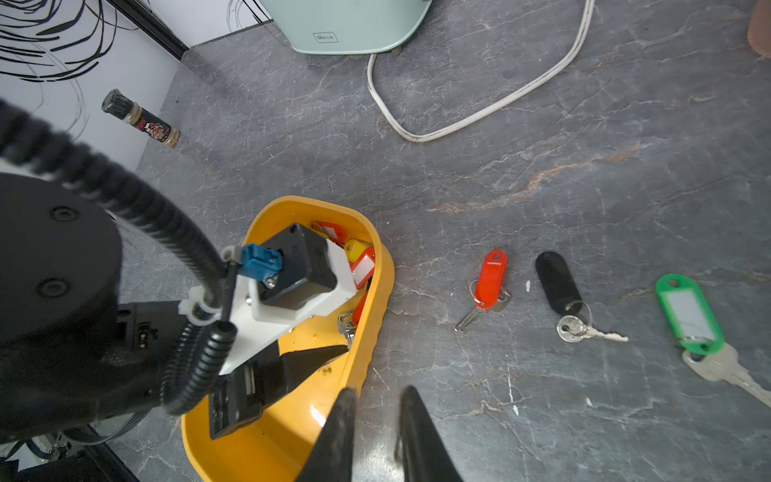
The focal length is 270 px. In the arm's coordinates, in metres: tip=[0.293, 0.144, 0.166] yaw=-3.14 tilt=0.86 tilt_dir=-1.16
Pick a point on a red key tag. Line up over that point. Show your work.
Red key tag: pixel (496, 262)
Where the gripper would land: (457, 358)
Gap right in the picture ≈ 0.040 m
Gap up in the picture ≈ 0.073 m
Picture right, in the arm's axes = (cos(yaw), sin(yaw)) = (cos(-3.14), sin(-3.14)) = (-1.000, -0.002)
Picture up, in the arm's axes = (-sin(yaw), cos(yaw)) = (0.002, -1.000)
Move = gap right · picture right + gap up · picture up = 0.040 · (-1.000, -0.002) + 0.073 · (0.002, -1.000) = (-0.040, -0.073) m
Target = tip + move = (0.293, 0.144) + (-0.040, -0.073) = (0.253, 0.071) m
Distance to move = √((-0.040)² + (-0.073)²) = 0.083 m
Lined up before moving (within 0.02 m)? 0.083 ≥ 0.02, so no
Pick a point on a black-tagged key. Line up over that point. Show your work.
Black-tagged key: pixel (555, 276)
Where the gripper would land: (457, 358)
Gap right in the picture ≈ 0.081 m
Gap up in the picture ≈ 0.059 m
Picture right, in the arm's axes = (cos(yaw), sin(yaw)) = (cos(-3.14), sin(-3.14)) = (-1.000, -0.002)
Picture up, in the arm's axes = (-sin(yaw), cos(yaw)) = (0.002, -1.000)
Move = gap right · picture right + gap up · picture up = 0.081 · (-1.000, -0.002) + 0.059 · (0.002, -1.000) = (-0.081, -0.059) m
Target = tip + move = (0.293, 0.144) + (-0.081, -0.059) = (0.212, 0.085) m
Distance to move = √((-0.081)² + (-0.059)²) = 0.100 m
Lined up before moving (within 0.02 m)? 0.100 ≥ 0.02, so no
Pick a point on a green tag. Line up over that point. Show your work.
Green tag: pixel (689, 313)
Where the gripper would land: (457, 358)
Gap right in the picture ≈ 0.153 m
Gap up in the picture ≈ 0.031 m
Picture right, in the arm's axes = (cos(yaw), sin(yaw)) = (cos(-3.14), sin(-3.14)) = (-1.000, -0.002)
Picture up, in the arm's axes = (-sin(yaw), cos(yaw)) = (0.002, -1.000)
Move = gap right · picture right + gap up · picture up = 0.153 · (-1.000, -0.002) + 0.031 · (0.002, -1.000) = (-0.153, -0.031) m
Target = tip + move = (0.293, 0.144) + (-0.153, -0.031) = (0.140, 0.113) m
Distance to move = √((-0.153)² + (-0.031)²) = 0.156 m
Lined up before moving (within 0.02 m)? 0.156 ≥ 0.02, so no
